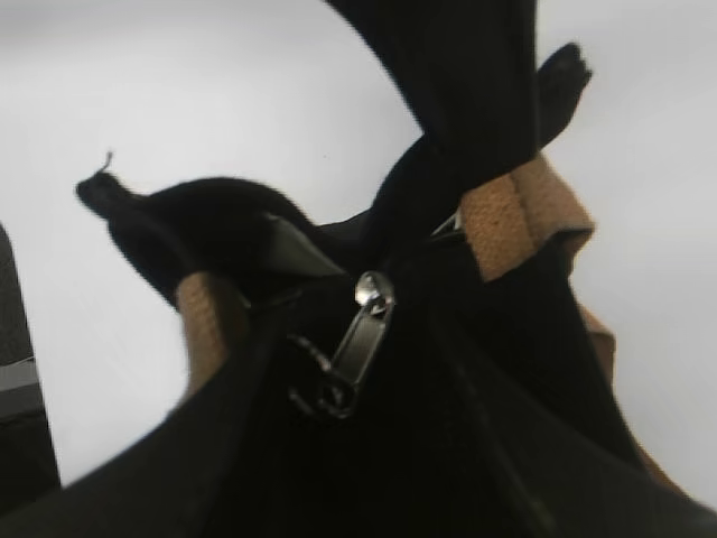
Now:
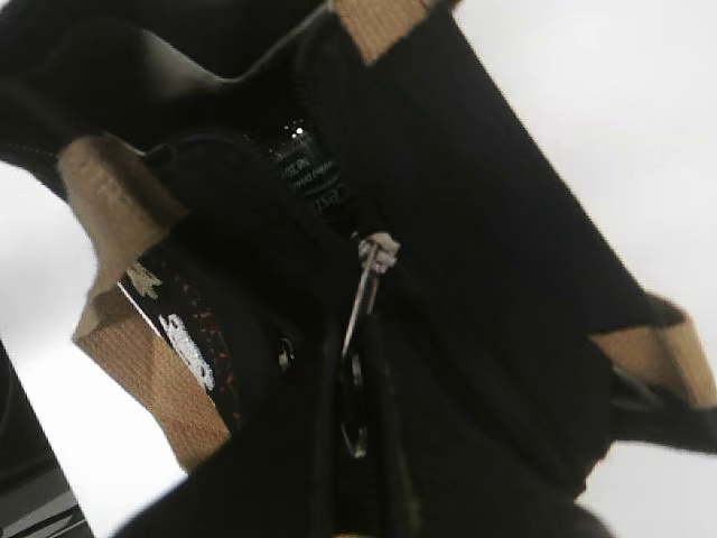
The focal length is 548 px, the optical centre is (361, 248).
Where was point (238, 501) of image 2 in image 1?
on the gripper
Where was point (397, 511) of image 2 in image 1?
on the gripper
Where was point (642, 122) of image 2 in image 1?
out of view
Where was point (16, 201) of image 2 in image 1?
[128, 395]
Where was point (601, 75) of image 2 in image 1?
out of view
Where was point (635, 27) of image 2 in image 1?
out of view
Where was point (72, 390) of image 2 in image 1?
out of view
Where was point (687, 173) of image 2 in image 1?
out of view
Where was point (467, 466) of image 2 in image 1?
on the gripper
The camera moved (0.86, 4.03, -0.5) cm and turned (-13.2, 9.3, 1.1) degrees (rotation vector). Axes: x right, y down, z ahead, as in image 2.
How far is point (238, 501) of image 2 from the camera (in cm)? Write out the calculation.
In image 1: it moves with the camera, so can't triangulate
Depth ~ 6.0 cm
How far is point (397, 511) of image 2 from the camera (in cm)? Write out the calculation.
In image 1: it moves with the camera, so can't triangulate
Depth ~ 6.2 cm
